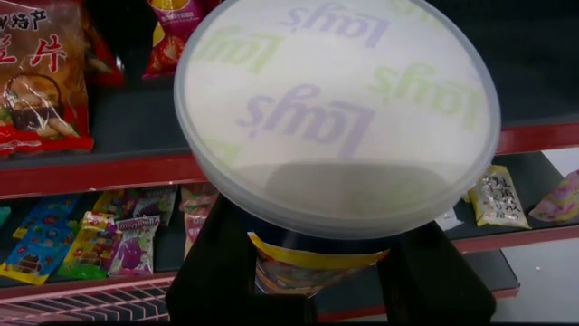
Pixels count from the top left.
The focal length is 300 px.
### Measure the straight-line distance from the spot at column 549, row 107 to the red-edged shelf at column 90, row 172.
(1) 638 millimetres
(2) 432 millimetres
(3) 943 millimetres
(4) 292 millimetres
1

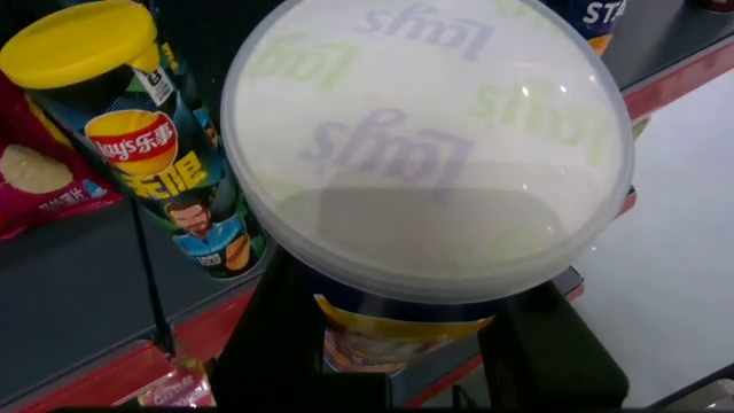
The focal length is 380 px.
### Measure the straight-line distance from the spot at column 108, row 141 to the shelf at column 69, row 286.
(1) 781 millimetres
(2) 232 millimetres
(3) 126 millimetres
(4) 425 millimetres
2

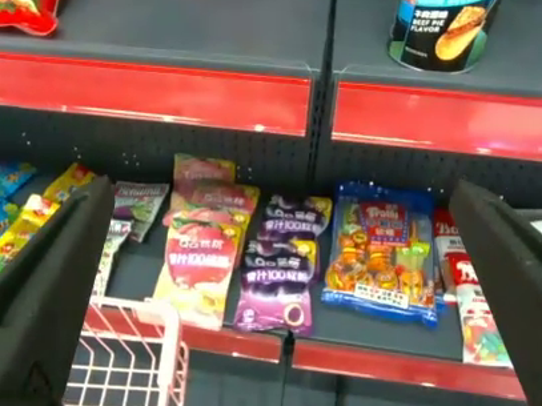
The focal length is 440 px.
### Measure the straight-line distance from the spot at column 338, row 89 to the spot at column 184, row 285.
(1) 1055 millimetres
(2) 425 millimetres
(3) 669 millimetres
2

